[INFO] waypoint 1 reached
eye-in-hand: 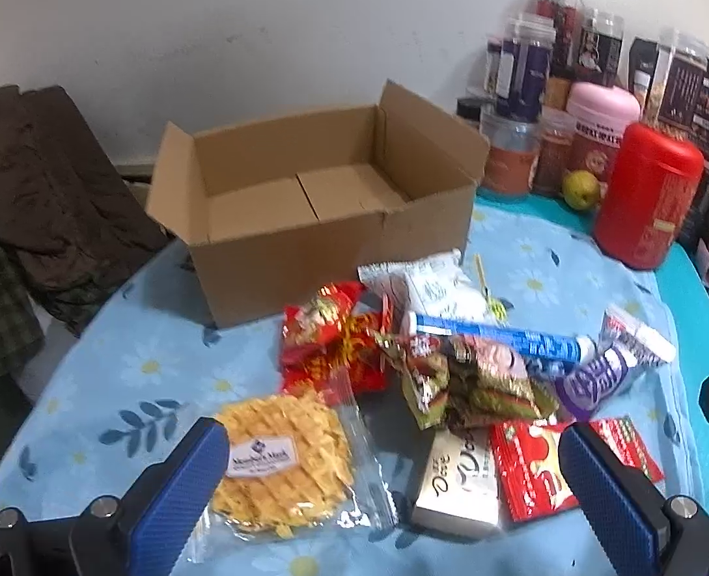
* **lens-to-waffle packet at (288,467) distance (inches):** 8.1
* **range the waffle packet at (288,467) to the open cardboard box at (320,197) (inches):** 12.7
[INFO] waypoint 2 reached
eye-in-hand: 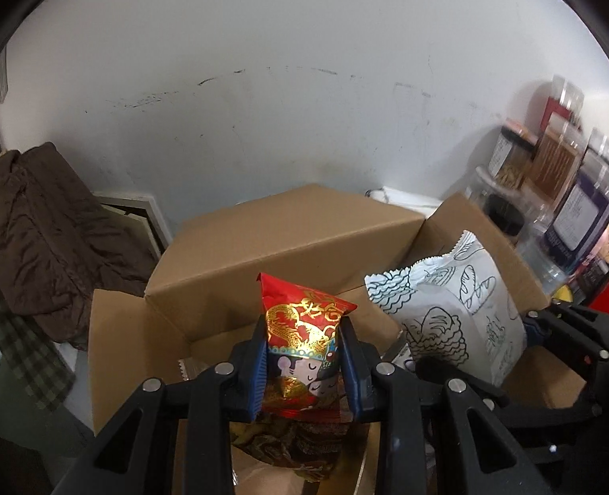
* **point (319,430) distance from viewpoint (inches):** 4.5
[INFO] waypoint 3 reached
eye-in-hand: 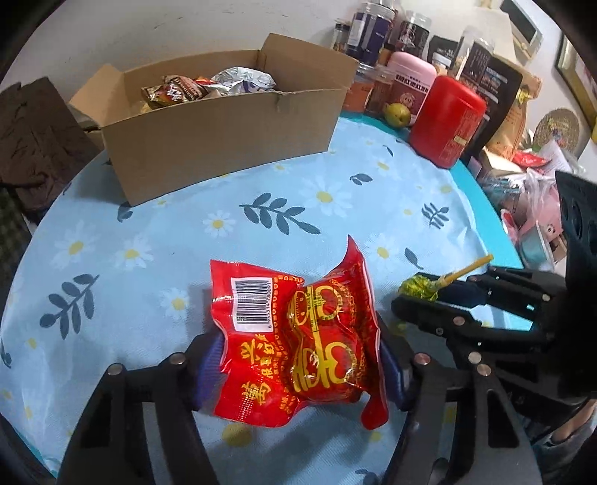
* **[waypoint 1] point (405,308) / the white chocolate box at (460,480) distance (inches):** 5.3
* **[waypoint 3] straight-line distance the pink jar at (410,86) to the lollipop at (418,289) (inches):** 15.1
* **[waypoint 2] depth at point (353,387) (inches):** 2.6
